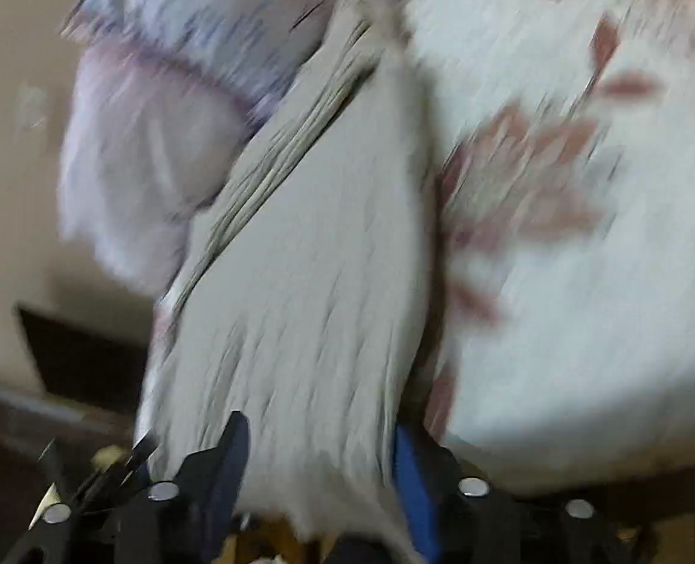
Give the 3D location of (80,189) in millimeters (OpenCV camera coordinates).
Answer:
(-464, -181, 526)

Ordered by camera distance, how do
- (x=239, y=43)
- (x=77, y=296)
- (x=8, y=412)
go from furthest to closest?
1. (x=8, y=412)
2. (x=77, y=296)
3. (x=239, y=43)

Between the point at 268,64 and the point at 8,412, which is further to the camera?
the point at 8,412

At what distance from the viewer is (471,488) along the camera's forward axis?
0.241ft

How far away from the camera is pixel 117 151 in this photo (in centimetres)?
48.2

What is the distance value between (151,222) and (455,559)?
2.202 feet

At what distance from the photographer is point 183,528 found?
61mm

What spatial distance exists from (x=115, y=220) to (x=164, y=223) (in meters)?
0.10

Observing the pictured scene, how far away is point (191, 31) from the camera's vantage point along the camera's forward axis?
0.37 m

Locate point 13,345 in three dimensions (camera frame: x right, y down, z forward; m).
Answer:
(-1.380, 0.214, 1.071)

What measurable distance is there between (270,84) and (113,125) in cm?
25.2

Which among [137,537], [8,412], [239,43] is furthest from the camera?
[8,412]

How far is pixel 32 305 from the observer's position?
939 millimetres

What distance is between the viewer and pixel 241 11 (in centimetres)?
34.3

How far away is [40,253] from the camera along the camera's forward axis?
0.80 m

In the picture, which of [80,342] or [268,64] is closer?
[268,64]

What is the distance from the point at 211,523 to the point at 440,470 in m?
0.06

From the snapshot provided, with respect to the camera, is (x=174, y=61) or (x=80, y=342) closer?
(x=174, y=61)

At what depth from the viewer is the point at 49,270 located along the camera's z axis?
858mm

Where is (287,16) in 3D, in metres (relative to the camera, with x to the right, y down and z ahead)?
(-0.061, -0.320, 0.359)

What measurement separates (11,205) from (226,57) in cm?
74.5

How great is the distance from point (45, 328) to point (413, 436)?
1.25 meters

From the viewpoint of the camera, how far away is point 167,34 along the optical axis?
1.213ft
